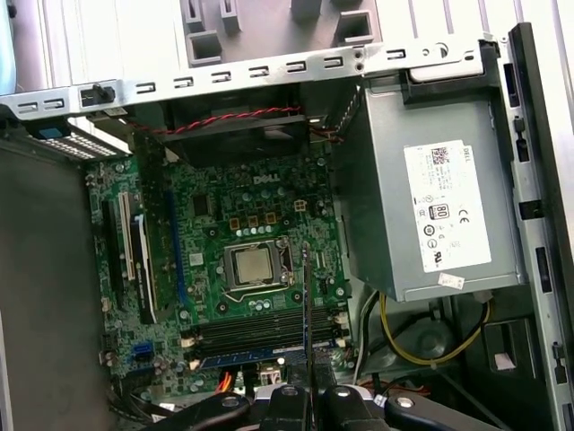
Q1. How much farther than the spot at pixel <526, 381> is the spot at pixel <476, 363> from the camera? (in cm)
A1. 8.4 cm

Q2. Could you estimate how far the blue stick @ <270, 355> is from the camera? (in cm)
A2. 33.2 cm

Q3. Depth check: is the spot at pixel <263, 21> in front of the spot at pixel <41, 338> from the camera's point of view? True or false?
A3. false

Q4. distance the spot at pixel <295, 19> and the blue stick @ <270, 355>
(in cm)
A4. 34.4 cm

Q5. Give the depth of the spot at pixel <149, 346> relative to the camera. (in cm)
A5. 34.4 cm

Q6. Distance of the spot at pixel <295, 19> from the lens? (in cm)
A6. 37.8 cm

Q7. Distance, the spot at pixel <149, 346> to the spot at pixel <263, 21>? (in cm)
A7. 35.3 cm

